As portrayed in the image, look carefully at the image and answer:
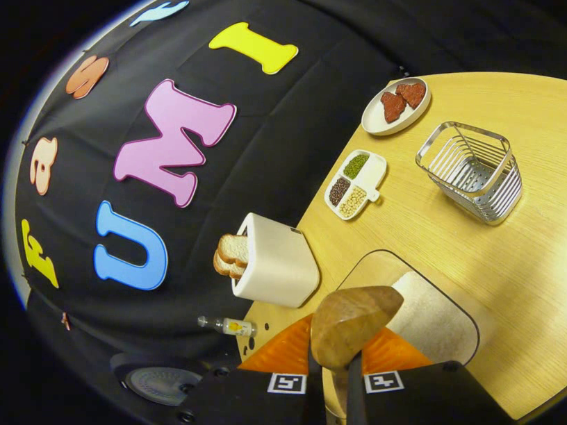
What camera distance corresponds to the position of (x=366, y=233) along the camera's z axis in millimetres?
374

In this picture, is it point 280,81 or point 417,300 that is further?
point 280,81

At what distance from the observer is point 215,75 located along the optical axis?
55.1 centimetres

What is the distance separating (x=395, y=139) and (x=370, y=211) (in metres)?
0.183

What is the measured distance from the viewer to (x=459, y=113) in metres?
0.257

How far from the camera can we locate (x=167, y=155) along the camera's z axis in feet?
1.961

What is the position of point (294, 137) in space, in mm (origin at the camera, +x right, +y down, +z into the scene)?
(25, -267, 666)

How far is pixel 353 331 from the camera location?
2.97 inches

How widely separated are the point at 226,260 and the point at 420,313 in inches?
13.60

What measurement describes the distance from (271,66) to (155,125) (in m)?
0.414

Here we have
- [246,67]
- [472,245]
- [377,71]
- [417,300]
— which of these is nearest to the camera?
[472,245]

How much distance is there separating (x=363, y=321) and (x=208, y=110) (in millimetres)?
700

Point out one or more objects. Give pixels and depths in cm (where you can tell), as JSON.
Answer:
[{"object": "spoon", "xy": [353, 323], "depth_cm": 7.5}, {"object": "wire chopstick holder", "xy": [472, 169]}, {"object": "toaster", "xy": [276, 261], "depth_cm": 40.4}]

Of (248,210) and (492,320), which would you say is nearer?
(492,320)

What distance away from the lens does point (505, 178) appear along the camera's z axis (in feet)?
0.423

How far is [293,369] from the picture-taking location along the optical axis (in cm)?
7.0

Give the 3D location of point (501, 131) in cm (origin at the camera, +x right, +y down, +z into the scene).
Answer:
(29.3, -13.7, 17.8)

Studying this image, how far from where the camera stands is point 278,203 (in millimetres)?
720
